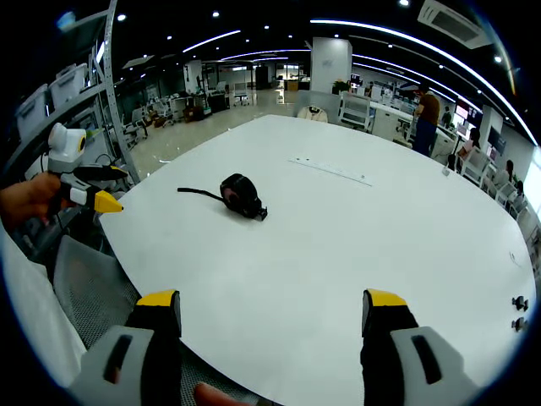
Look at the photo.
If you measured straight from the tape measure located at <243, 194> to the point at <329, 302> with a ruler, what would you get? (Unit: meters) 0.26 metres
If you measured straight from the point at <248, 73> to the point at <137, 271> with a ruler, what would you get? (Unit: meters) 6.82 metres
If you measured straight from the point at <379, 77> to the point at <353, 97> with a ruler, what would you get? (Unit: meters) 3.97 metres
